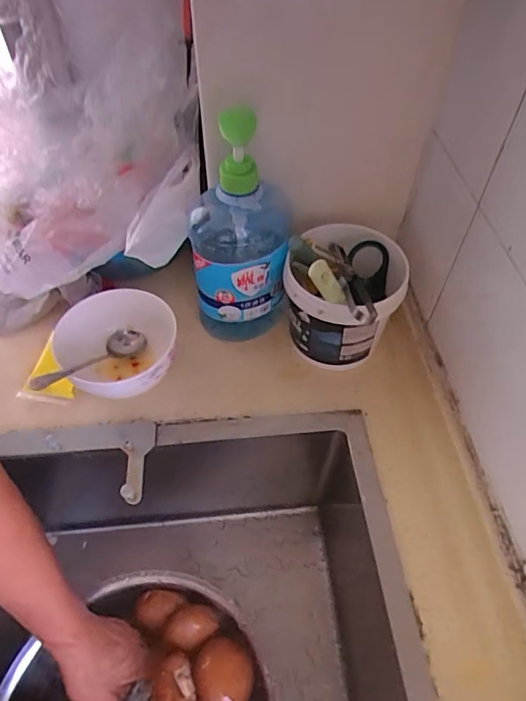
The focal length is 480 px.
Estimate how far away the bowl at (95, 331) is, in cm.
52.6
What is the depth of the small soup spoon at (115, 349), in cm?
50.7
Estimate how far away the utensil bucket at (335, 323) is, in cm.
53.1
